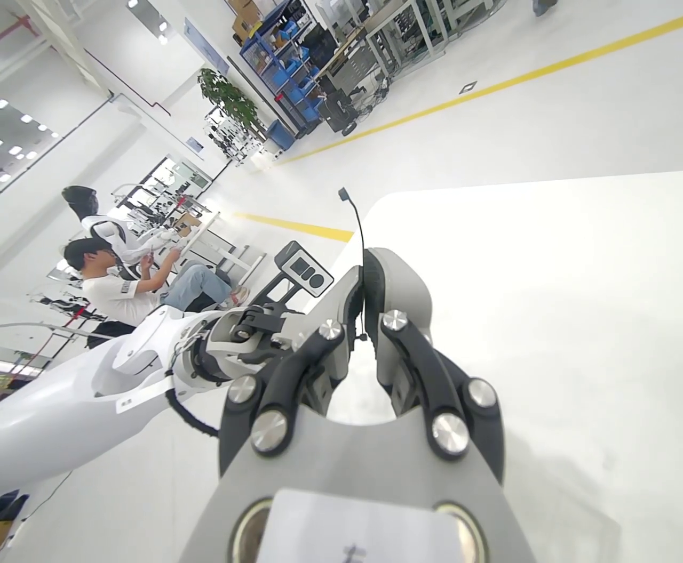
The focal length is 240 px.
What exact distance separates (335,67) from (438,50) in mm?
1454

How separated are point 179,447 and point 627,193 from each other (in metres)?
2.550

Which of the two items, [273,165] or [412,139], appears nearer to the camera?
[412,139]

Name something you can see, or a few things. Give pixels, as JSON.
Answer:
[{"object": "zip tie", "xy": [359, 227]}]

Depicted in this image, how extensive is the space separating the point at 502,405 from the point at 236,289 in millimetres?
2818

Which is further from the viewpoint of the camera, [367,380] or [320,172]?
[320,172]

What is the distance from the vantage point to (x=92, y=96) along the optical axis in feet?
15.184

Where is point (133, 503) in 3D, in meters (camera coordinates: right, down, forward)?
(-1.570, 1.653, 1.613)

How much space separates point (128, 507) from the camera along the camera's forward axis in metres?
1.618

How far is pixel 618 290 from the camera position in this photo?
0.764ft

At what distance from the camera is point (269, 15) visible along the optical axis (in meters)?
3.658

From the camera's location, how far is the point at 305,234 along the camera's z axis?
241.5 cm

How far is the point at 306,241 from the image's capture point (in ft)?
7.643

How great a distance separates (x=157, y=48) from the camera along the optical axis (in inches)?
180.21

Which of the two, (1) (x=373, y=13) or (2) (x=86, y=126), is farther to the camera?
(2) (x=86, y=126)

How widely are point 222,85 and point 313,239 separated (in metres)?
4.216

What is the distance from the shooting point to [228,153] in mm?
5592

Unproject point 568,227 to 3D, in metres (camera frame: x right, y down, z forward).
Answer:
(0.255, -0.044, 0.293)
